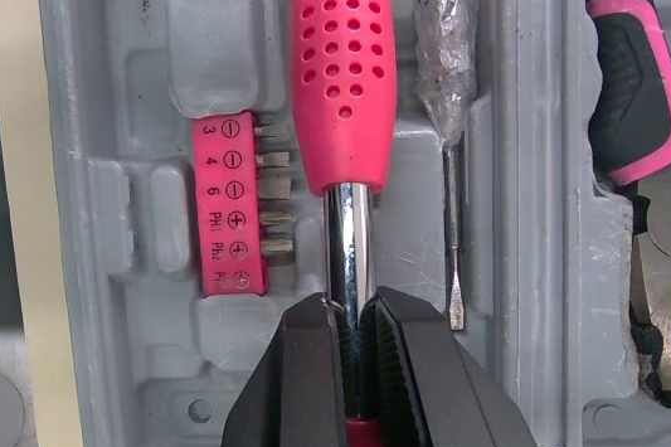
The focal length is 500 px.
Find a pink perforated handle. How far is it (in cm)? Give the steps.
Location: (343, 32)
Edges: (291, 77), (395, 76)
Apparent size = sqrt((395 - 291)^2 + (77 - 76)^2) = 104 px
Real size ≈ 2.1 cm
Distance = focal length * real size / apparent size = 500 * 2.1 / 104 = 10.1 cm
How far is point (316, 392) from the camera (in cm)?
6.4
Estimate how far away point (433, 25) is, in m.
0.13
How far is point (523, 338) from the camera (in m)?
0.13
